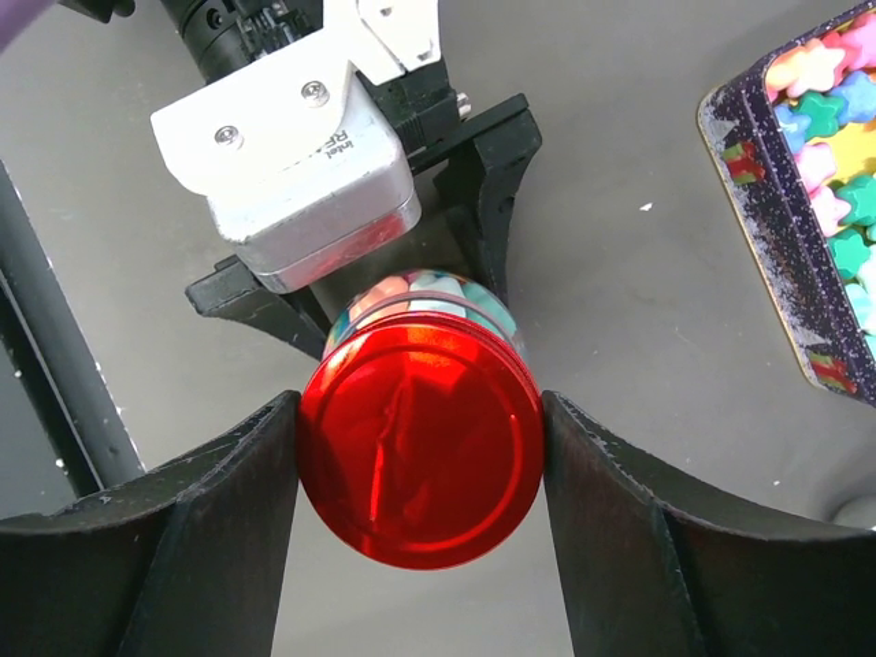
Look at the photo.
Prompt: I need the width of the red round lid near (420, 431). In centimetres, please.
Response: 6.0 cm

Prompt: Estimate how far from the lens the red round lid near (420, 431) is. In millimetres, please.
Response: 129 mm

